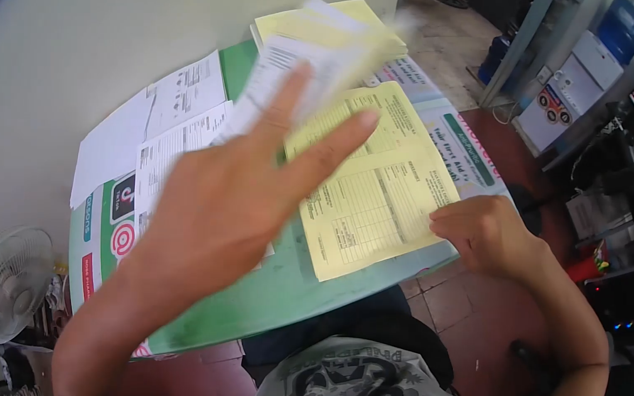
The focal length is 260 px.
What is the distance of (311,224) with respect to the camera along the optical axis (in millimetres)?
321

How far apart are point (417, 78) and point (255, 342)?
2.054 feet

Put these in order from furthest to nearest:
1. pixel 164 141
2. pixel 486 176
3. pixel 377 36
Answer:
pixel 377 36 → pixel 164 141 → pixel 486 176

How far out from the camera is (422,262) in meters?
0.32

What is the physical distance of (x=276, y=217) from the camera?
11.5 cm

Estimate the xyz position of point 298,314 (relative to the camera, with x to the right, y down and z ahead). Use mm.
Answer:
(-25, 149, 302)

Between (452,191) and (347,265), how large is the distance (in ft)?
0.57

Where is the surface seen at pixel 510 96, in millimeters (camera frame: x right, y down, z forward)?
(1232, -679, 1187)

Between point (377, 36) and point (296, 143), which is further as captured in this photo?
point (377, 36)

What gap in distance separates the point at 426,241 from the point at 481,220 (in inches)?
4.05

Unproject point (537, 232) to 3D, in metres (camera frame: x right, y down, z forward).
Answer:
(1.193, 0.165, 0.985)

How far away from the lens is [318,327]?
1.400 feet

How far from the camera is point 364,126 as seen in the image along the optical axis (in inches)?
5.62

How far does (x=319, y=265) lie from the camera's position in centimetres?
30.0

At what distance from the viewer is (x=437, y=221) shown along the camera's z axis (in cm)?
27.7

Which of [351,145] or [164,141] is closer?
[351,145]

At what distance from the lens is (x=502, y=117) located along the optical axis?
1214mm

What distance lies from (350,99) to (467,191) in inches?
9.40

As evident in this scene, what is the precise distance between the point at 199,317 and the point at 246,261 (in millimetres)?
255

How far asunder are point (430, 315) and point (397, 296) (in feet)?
1.88

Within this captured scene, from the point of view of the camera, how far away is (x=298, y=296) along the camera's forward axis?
0.31 metres

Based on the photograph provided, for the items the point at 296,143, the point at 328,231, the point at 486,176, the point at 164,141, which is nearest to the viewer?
the point at 296,143

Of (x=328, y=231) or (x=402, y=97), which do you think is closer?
(x=328, y=231)
